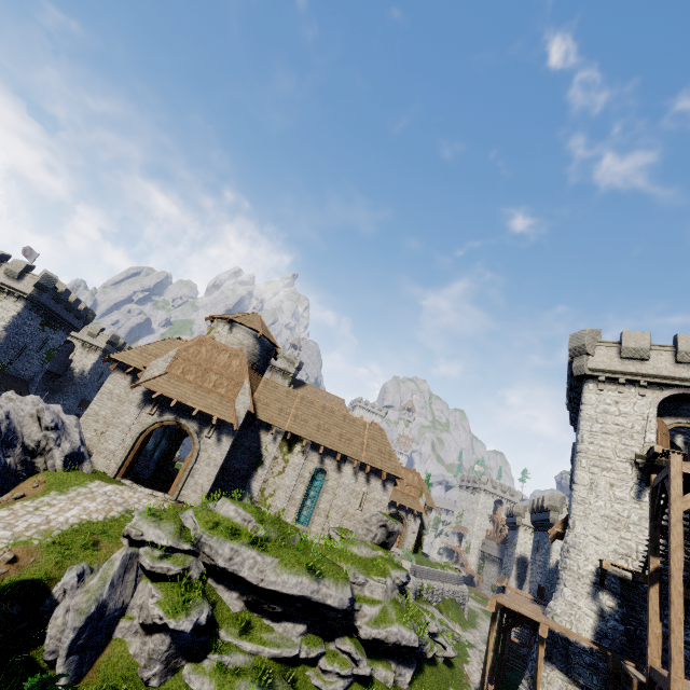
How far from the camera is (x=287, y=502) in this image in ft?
75.5

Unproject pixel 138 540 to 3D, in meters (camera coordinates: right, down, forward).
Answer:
(-7.75, 7.35, 12.95)

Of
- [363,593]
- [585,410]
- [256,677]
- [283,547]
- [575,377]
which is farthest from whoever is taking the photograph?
[575,377]

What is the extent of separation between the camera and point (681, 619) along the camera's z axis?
9.23m

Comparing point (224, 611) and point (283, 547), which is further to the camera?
point (283, 547)

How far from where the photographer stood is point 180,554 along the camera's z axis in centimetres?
1331

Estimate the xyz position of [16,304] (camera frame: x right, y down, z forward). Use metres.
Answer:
(-33.60, -4.14, 35.31)

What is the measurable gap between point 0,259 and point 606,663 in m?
56.3

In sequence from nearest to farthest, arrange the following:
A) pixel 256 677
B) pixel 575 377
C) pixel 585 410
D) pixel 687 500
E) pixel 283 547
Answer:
1. pixel 687 500
2. pixel 256 677
3. pixel 283 547
4. pixel 585 410
5. pixel 575 377

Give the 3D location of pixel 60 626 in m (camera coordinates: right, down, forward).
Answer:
(-8.43, 8.37, 10.24)

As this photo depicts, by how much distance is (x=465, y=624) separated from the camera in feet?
121

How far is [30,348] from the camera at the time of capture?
38.9 metres

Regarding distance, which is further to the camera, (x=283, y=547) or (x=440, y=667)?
(x=440, y=667)

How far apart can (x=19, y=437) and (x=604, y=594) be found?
28884 mm

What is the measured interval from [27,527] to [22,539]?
65 centimetres

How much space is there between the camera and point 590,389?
864 inches

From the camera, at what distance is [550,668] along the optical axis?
52.5 feet

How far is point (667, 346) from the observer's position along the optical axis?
20828 millimetres

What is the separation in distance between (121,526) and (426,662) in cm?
1882

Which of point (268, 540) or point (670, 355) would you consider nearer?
point (268, 540)

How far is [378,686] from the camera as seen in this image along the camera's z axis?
1548 cm

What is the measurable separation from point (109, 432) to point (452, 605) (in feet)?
121

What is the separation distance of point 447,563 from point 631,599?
2897cm
